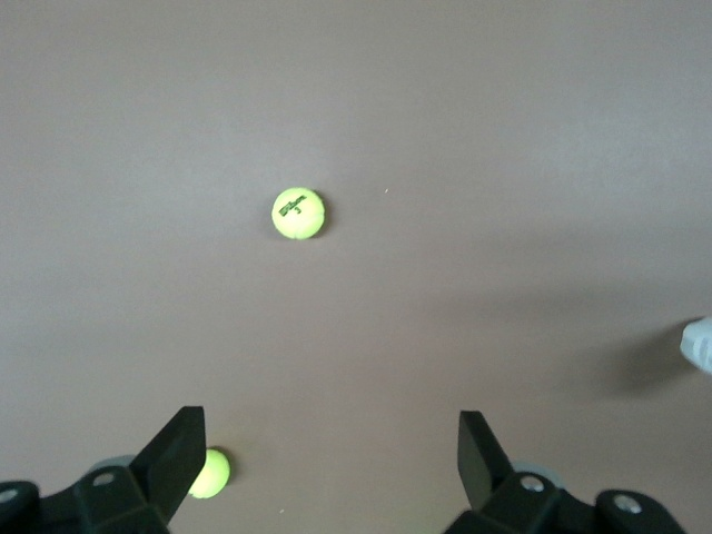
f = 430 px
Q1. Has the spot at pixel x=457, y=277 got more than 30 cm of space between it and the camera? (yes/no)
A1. yes

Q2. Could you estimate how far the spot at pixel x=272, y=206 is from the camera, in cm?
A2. Depth: 61.5 cm.

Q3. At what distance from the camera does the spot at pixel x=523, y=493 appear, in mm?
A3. It's roughly 101 mm from the lens.

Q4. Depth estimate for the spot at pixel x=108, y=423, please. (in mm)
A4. The depth is 685 mm.

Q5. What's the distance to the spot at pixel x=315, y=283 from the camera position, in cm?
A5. Roughly 62.8 cm.

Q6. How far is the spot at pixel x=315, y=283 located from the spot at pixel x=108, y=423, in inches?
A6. Best guess: 16.2 in.

